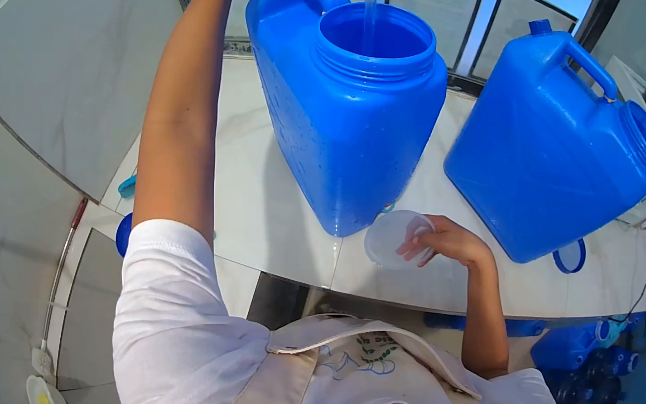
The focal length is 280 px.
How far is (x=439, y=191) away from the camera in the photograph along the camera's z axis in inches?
23.80

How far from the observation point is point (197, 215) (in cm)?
19.1

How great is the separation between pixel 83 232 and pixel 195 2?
2.355 feet

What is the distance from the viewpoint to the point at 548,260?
0.503 meters

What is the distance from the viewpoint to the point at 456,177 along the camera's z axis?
57.7 cm

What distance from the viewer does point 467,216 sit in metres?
0.570

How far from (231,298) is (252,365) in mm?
397

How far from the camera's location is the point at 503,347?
31.0 cm

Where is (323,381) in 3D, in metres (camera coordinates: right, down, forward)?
(-0.001, 0.151, 0.198)

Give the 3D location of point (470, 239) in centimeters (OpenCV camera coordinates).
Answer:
(20.6, 5.6, 35.4)

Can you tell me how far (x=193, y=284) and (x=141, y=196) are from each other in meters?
0.078

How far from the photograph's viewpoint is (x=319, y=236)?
0.579 m

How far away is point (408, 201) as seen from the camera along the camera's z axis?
0.601 m

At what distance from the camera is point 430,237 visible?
37.5cm

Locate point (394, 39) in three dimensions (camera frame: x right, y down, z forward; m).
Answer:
(0.075, -0.171, 0.252)
